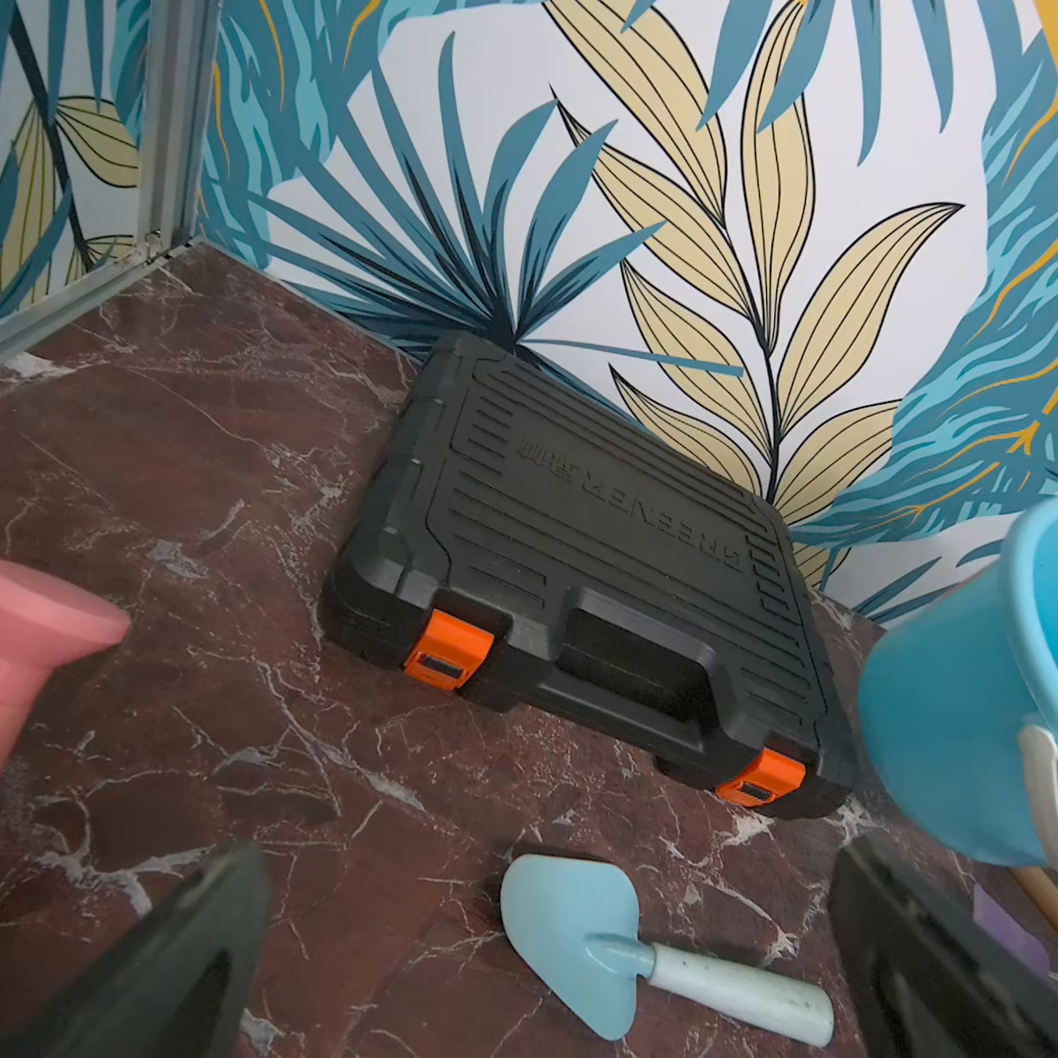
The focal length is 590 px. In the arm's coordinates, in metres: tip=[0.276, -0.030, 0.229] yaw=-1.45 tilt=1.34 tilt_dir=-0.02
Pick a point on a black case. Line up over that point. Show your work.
Black case: at (535, 519)
Where the gripper would land: below the picture
Offset right in the picture ≈ 0.073 m
Offset up in the picture ≈ 0.248 m
Picture right, in the arm's axes = (cos(yaw), sin(yaw)) = (cos(-1.45), sin(-1.45)) = (0.121, -0.993)
Picture up, in the arm's axes = (-sin(yaw), cos(yaw)) = (0.993, 0.121)
Move = offset right × picture right + offset up × picture up = 0.073 × (0.121, -0.993) + 0.248 × (0.993, 0.121) = (0.255, -0.042) m
New position = tip + move = (0.276, -0.030) + (0.255, -0.042) = (0.531, -0.072) m
Distance to move = √(0.255² + (-0.042)²) = 0.258 m
Lined up before the move (within 0.02 m)? 0.258 ≥ 0.02, so no
